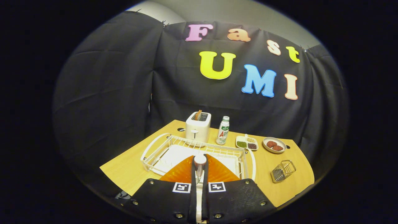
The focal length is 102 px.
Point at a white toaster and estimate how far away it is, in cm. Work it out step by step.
Position in the image: (198, 127)
Edge pixels: (185, 124), (209, 127)
Span in the image = √((209 - 185)² + (127 - 124)²) = 24 px
Physical span ≈ 12.1 cm
Distance from the camera = focal length · physical span / span in the image = 102 · 12.1 / 24 = 51.4 cm
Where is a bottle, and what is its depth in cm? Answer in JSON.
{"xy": [222, 131], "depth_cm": 53.7}
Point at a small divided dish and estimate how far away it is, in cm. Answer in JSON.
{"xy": [246, 143], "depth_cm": 57.7}
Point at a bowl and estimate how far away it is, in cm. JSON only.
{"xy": [274, 144], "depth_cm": 53.1}
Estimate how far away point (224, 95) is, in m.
0.842
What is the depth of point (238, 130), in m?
0.901
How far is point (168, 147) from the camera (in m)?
0.481
